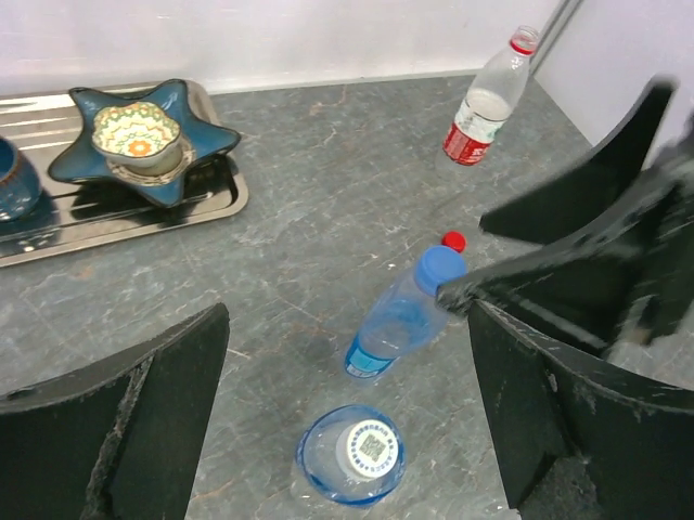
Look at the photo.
### Which of the white cap @ (372, 449) or the red cap @ (453, 237) could the wrist camera touch with a shorter straight move?
the white cap

### In the OpenGL convention, where the camera looks down the negative z axis, which object has a z value nearer to zero, the blue-capped bottle @ (406, 320) or the red cap @ (453, 237)?
the blue-capped bottle

### Would cropping away the left half of the photo leave the red-labelled bottle @ (495, 92) in it?
yes

### With equal real widths, which would appear wider in the image: the red-labelled bottle @ (495, 92) or the white cap @ (372, 449)?
the white cap

